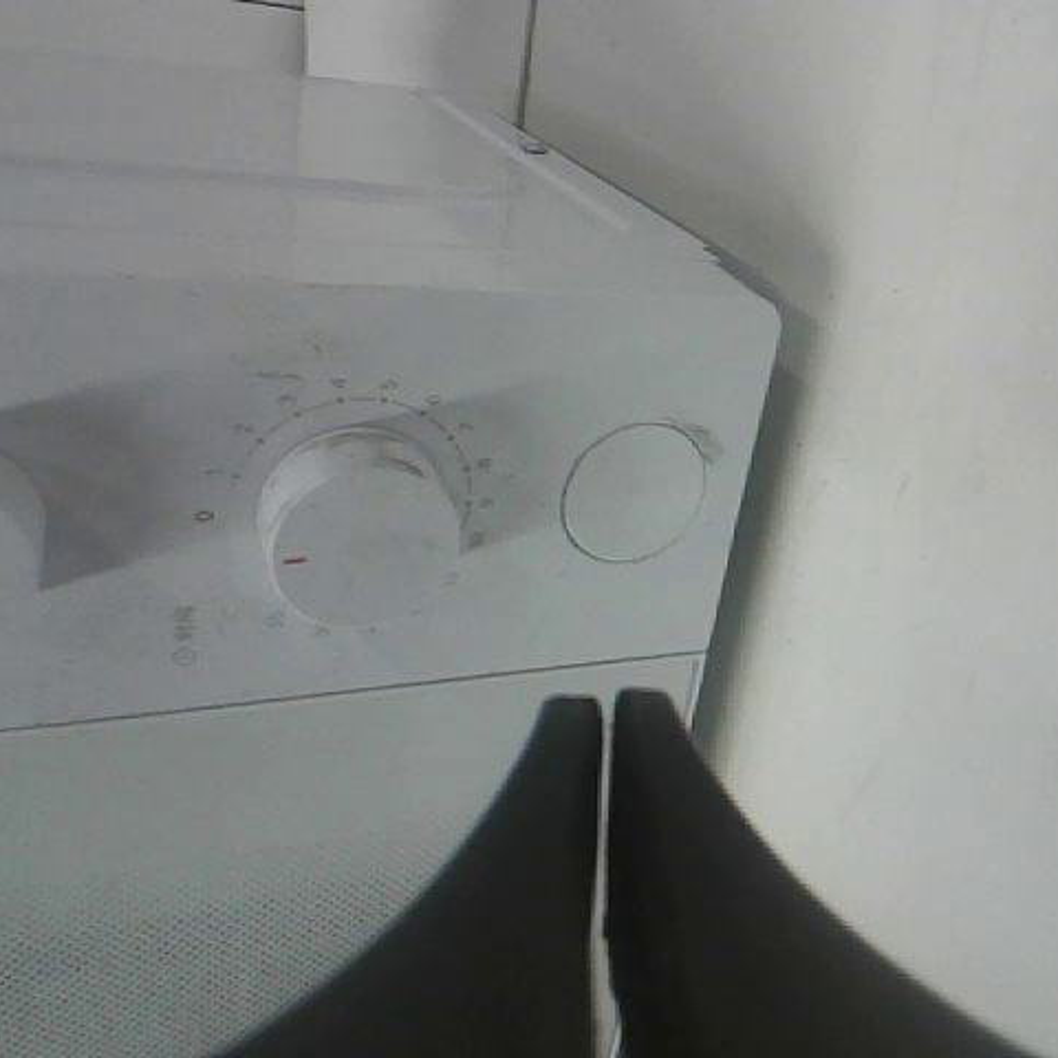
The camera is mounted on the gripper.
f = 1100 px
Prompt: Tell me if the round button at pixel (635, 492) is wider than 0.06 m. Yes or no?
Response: no

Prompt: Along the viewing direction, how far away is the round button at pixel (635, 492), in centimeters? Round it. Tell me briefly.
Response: The estimated depth of the round button at pixel (635, 492) from the camera is 25 cm.

